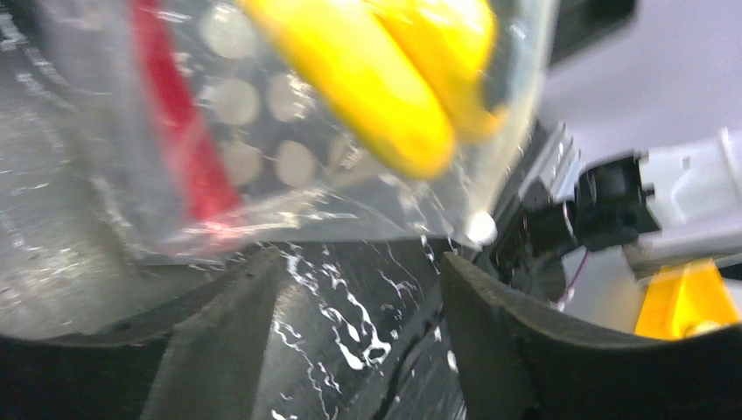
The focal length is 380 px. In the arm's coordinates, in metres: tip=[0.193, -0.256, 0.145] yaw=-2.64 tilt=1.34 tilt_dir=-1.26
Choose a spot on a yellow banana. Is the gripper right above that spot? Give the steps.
Yellow banana: at (328, 35)
Where the gripper would land: (234, 302)
Gap right in the picture ~ -0.039 m (measured parallel to the ground, though from here the point appears right of the landing spot)
Gap up in the picture ~ 0.061 m
Picture right, in the arm's axes = (cos(yaw), sin(yaw)) = (cos(-2.64), sin(-2.64)) = (-0.877, -0.481)
Picture up, in the arm's axes = (-sin(yaw), cos(yaw)) = (0.481, -0.877)
Move = gap right * picture right + gap up * picture up = -0.039 * (-0.877, -0.481) + 0.061 * (0.481, -0.877) = (0.064, -0.035) m
Target = tip + move = (0.193, -0.256) + (0.064, -0.035) = (0.257, -0.291) m
Distance to move = sqrt(0.064**2 + (-0.035)**2) = 0.073 m
Lined up (within 0.02 m)? 0.073 >= 0.02, so no
